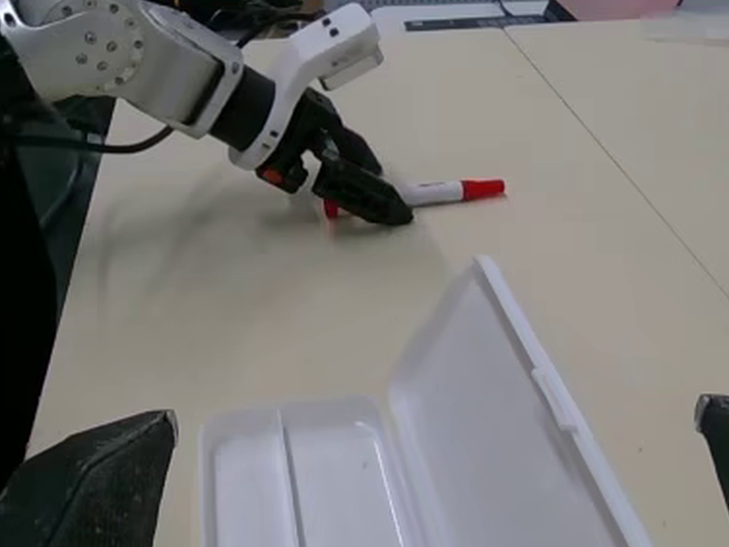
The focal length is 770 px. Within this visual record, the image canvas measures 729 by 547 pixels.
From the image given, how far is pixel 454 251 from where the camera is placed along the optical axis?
0.486 metres

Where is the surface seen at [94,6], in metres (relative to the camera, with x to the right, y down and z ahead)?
(-0.130, -0.127, 0.379)

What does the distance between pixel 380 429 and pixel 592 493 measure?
0.154 m

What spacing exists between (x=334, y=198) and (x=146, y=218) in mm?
132

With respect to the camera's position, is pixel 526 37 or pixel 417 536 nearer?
pixel 417 536

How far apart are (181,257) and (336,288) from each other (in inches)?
4.05

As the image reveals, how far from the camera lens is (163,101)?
0.430 metres

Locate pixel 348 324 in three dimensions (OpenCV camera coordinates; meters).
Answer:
(-0.009, 0.029, 0.424)

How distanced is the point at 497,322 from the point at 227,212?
0.281 metres

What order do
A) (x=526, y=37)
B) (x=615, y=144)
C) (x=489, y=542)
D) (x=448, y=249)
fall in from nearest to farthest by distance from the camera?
(x=489, y=542) < (x=448, y=249) < (x=615, y=144) < (x=526, y=37)

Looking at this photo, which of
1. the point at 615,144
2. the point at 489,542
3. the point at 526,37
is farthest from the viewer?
the point at 526,37

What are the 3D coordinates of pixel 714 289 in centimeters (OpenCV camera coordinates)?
(21.2, 1.0, 46.1)

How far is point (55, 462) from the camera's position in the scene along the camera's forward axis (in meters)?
0.077

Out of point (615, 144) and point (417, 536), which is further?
point (615, 144)

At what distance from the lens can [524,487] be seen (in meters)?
0.250

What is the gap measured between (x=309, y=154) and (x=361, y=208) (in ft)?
0.154

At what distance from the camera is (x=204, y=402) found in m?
0.374

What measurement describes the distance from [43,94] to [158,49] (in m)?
0.062

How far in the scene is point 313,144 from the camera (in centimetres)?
47.6

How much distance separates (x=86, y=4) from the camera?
14.84 inches

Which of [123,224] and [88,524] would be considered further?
[123,224]

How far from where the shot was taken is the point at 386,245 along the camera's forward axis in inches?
19.34

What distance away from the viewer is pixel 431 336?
1.111 ft
